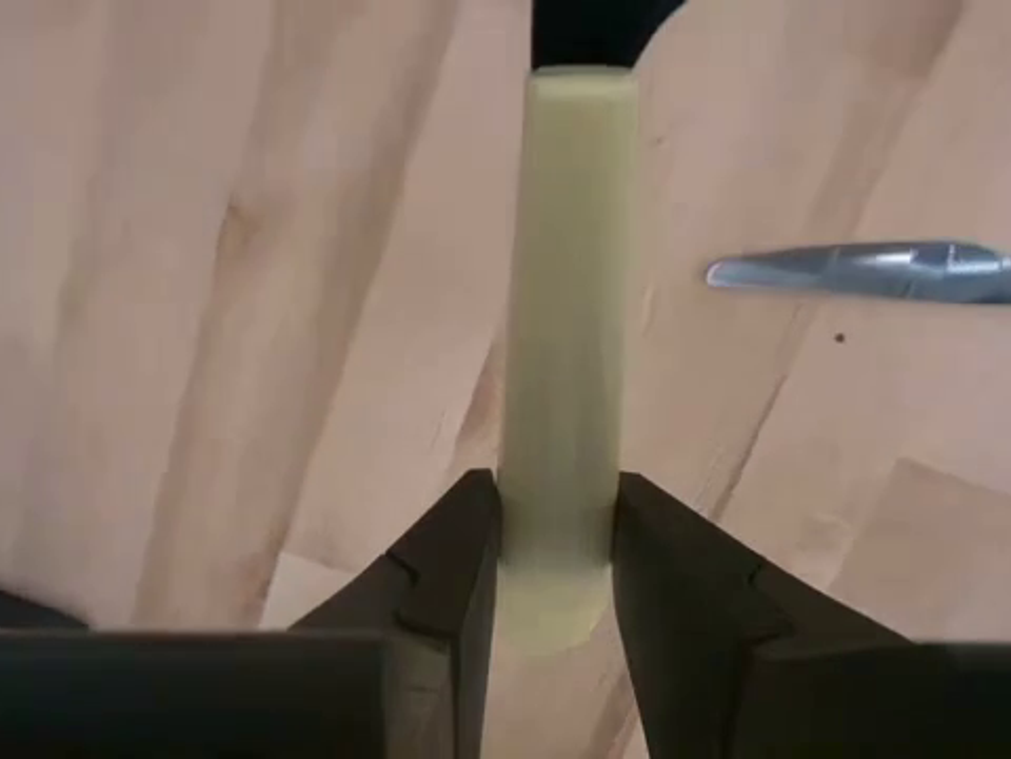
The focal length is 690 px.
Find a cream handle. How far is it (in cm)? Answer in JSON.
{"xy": [567, 424], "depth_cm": 9.1}
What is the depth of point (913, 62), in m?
0.193
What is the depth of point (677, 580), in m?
0.074
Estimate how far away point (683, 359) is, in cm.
21.7
